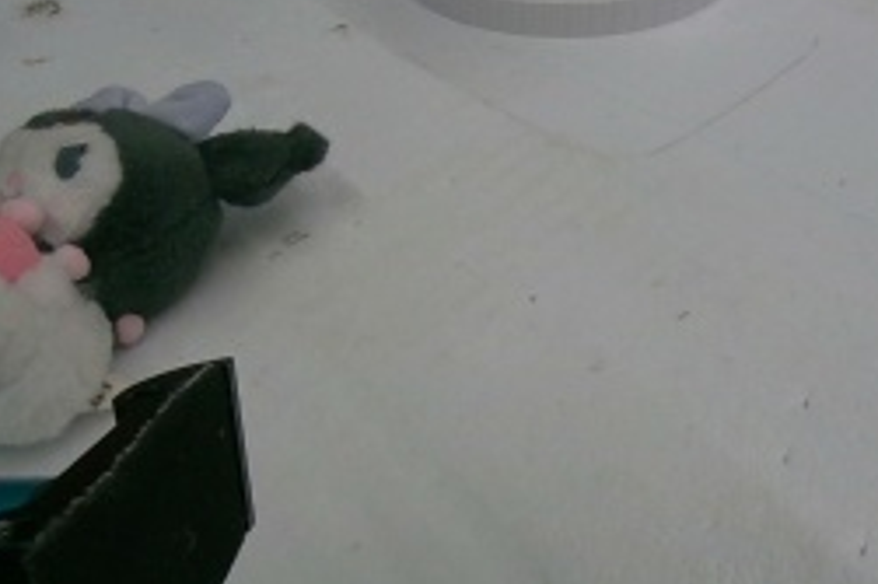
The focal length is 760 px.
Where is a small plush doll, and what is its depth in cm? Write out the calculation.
Location: (113, 173)
Edge pixels: (78, 105), (211, 243)
Apparent size = sqrt((211 - 78)^2 + (243 - 105)^2) = 192 px
Actual size: about 5.1 cm
Distance = focal length * actual size / apparent size = 760 * 5.1 / 192 = 20.2 cm
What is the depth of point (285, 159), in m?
0.235
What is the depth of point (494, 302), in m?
0.225
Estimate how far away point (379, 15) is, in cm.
34.8
